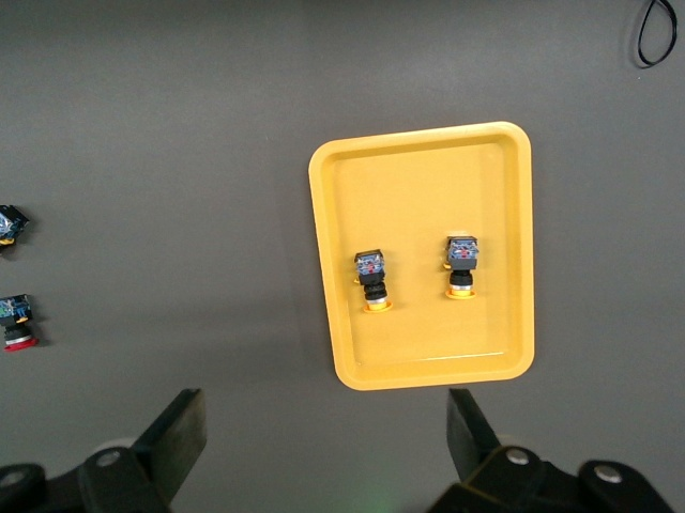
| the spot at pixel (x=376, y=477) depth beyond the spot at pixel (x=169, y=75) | 12 cm |
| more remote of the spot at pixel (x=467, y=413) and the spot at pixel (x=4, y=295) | the spot at pixel (x=4, y=295) |
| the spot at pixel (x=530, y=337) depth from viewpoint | 54 cm |
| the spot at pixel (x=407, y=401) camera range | 60 cm |
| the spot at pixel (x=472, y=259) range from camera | 51 cm |
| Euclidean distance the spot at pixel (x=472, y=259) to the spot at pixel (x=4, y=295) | 66 cm |
